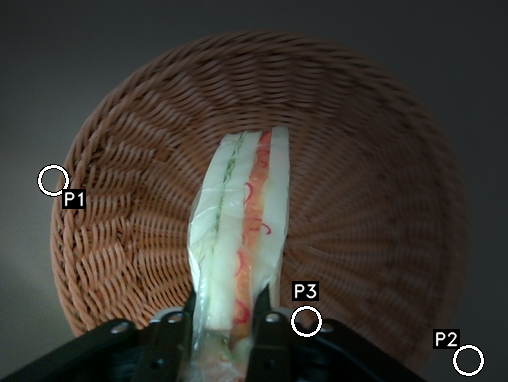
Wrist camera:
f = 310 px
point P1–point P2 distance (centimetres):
41.0
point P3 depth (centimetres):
26.5
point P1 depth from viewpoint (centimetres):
26.1
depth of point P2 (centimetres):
28.9
